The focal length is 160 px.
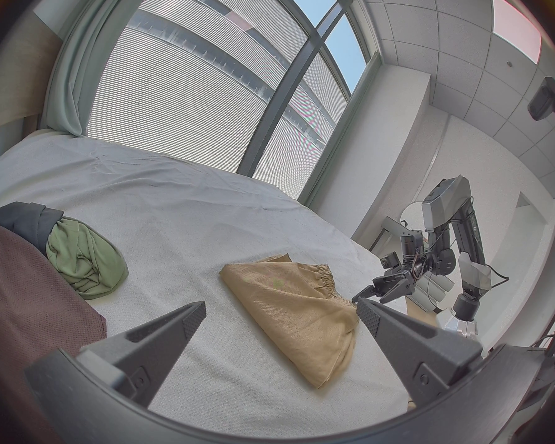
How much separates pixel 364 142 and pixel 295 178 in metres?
1.051

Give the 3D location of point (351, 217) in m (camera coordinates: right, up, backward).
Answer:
(0.957, 0.065, -1.964)

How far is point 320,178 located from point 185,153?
163.7 cm

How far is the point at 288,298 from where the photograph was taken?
248 mm

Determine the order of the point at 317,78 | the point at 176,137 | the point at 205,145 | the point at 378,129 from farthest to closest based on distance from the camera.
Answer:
the point at 378,129, the point at 317,78, the point at 205,145, the point at 176,137

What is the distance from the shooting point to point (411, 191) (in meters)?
2.041

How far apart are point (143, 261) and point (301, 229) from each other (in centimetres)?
64.6

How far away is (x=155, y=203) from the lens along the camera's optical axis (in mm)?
364

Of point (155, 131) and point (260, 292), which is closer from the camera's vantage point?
point (260, 292)

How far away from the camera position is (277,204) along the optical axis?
3.224 feet

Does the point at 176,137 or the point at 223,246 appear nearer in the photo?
the point at 223,246

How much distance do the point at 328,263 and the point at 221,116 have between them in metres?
1.275

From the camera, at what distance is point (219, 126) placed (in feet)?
3.709

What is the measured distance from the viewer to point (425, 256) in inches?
11.20

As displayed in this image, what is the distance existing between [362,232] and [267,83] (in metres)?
2.290

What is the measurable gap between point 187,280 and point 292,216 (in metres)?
0.729

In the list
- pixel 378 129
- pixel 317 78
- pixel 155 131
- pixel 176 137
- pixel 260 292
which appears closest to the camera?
pixel 260 292

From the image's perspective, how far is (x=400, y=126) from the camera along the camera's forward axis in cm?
155.0

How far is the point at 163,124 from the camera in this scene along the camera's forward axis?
0.823 m

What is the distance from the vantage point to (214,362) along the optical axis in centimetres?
14.8

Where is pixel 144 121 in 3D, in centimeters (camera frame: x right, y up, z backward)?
(-82.7, 62.7, -71.9)

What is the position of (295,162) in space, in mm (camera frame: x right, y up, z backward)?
(219, 714, -1854)

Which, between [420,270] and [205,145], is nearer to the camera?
[420,270]
